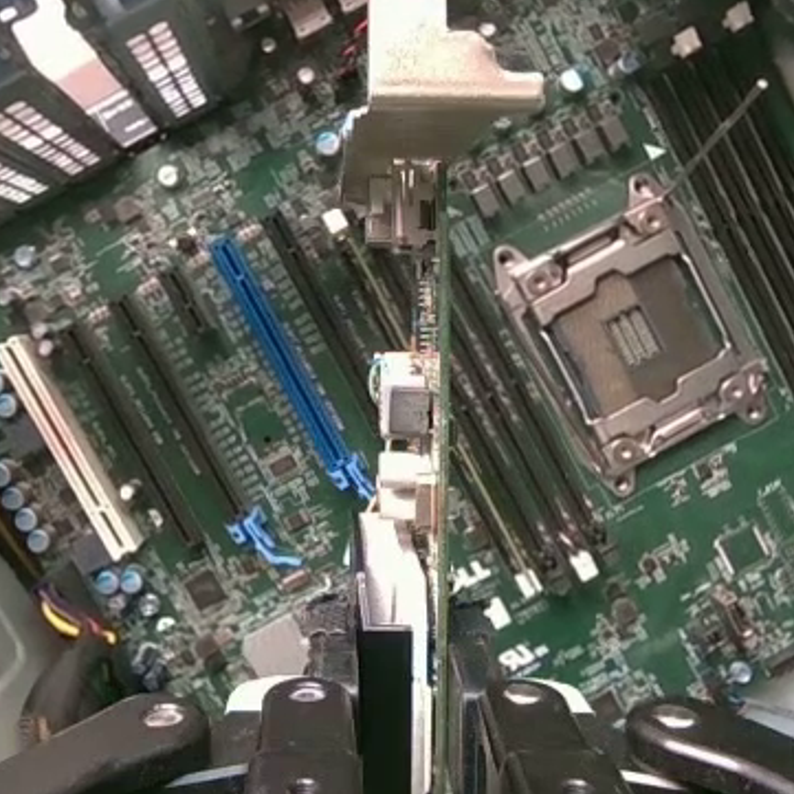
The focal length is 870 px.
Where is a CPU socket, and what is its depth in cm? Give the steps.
Position in the image: (630, 324)
Endpoints: (579, 236), (687, 436)
Size in the image = √((687 - 579)² + (436 - 236)²) = 227 px
Actual size ≈ 8.3 cm
Distance = focal length × actual size / size in the image = 870 × 8.3 / 227 = 31.8 cm
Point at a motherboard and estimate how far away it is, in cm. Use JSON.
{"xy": [689, 504], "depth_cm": 32.2}
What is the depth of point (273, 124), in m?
0.307
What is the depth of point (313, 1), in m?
0.289
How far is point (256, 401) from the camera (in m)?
0.313
